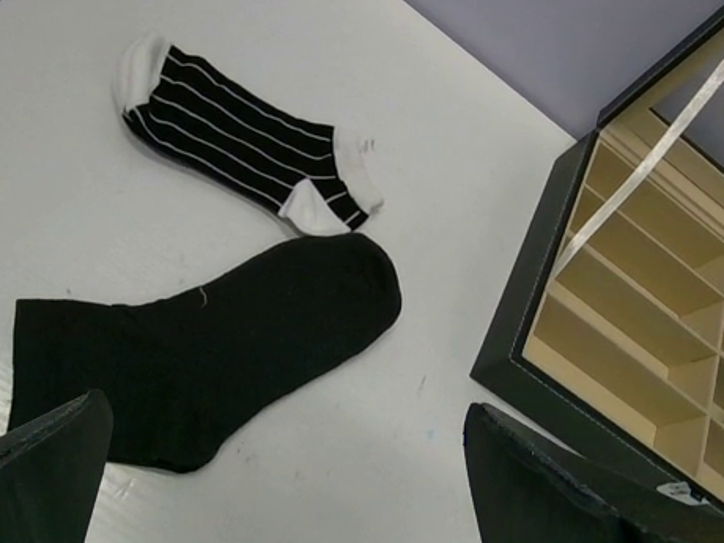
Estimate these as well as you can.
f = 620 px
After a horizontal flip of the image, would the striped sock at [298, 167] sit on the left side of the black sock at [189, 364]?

yes

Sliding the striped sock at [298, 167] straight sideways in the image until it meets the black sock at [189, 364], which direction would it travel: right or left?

left

